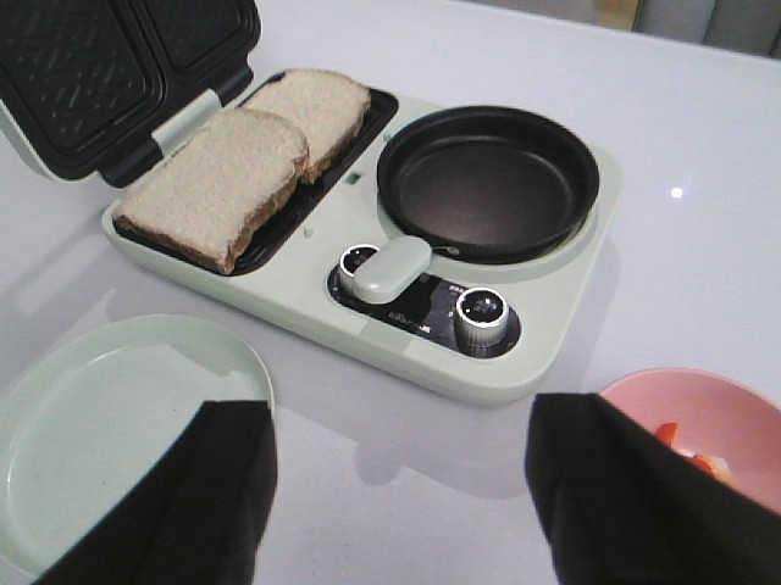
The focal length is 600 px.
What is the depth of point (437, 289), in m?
0.397
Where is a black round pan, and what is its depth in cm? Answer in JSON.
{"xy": [492, 183], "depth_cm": 47.3}
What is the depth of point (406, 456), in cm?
38.6
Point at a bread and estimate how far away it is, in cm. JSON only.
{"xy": [201, 206], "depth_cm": 43.0}
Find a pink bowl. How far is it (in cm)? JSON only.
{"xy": [725, 421], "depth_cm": 35.2}
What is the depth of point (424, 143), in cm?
49.5
